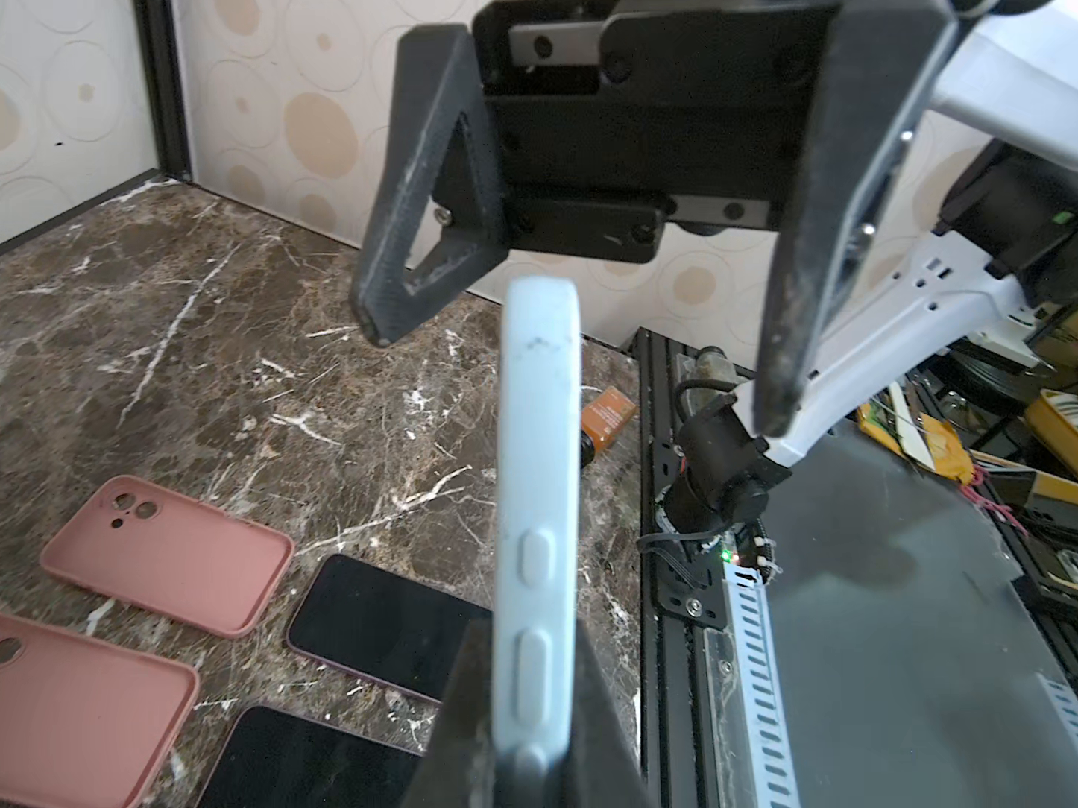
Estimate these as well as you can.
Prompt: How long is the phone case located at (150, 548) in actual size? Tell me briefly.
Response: Estimated 15.3 cm.

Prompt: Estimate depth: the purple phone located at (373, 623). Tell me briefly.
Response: 37.5 cm from the camera.

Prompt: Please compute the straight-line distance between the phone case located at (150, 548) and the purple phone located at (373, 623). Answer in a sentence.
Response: It comes to 17.1 cm.

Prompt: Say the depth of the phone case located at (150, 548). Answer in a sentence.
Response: The phone case located at (150, 548) sits about 36.7 cm away.

